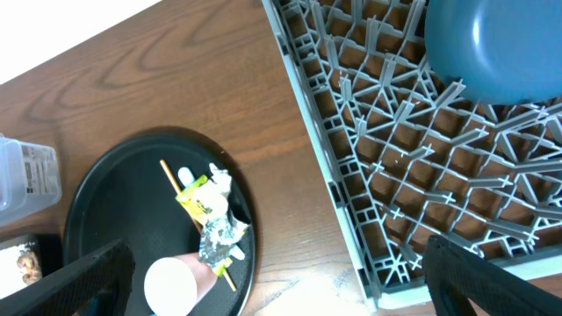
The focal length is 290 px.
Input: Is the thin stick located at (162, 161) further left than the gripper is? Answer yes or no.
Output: Yes.
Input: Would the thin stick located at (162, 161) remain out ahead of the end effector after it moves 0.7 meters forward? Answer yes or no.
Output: No.
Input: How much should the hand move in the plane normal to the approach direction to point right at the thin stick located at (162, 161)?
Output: 0.196 meters left; 0.134 meters down.
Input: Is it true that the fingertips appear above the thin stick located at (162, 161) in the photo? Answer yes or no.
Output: No.
